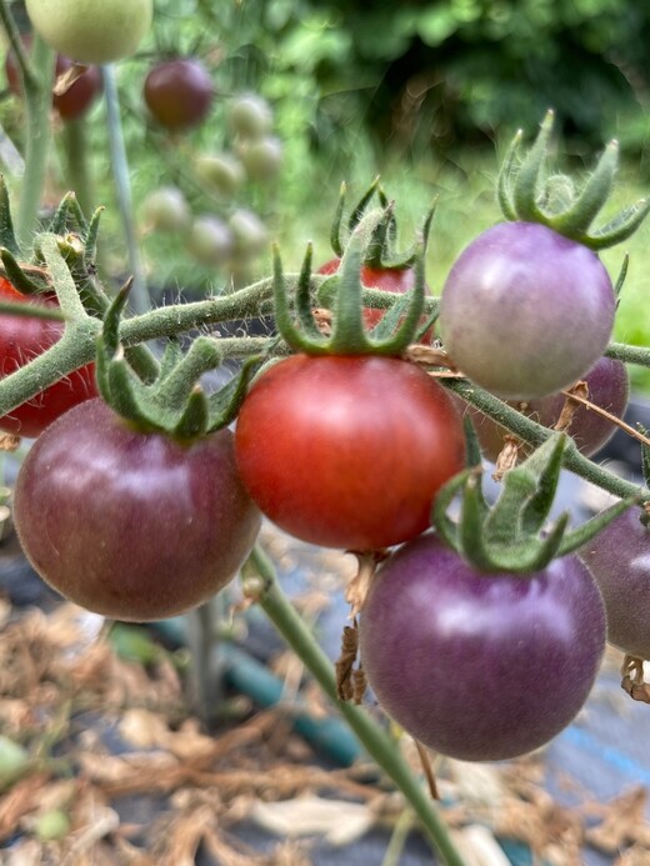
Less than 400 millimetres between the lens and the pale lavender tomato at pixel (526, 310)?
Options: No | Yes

Yes

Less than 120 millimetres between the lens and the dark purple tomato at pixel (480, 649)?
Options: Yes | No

No

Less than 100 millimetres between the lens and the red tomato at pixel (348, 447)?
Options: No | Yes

No

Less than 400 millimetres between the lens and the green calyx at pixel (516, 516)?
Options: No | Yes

Yes

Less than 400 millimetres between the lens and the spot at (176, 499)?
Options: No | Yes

Yes

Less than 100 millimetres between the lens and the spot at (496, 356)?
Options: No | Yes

No

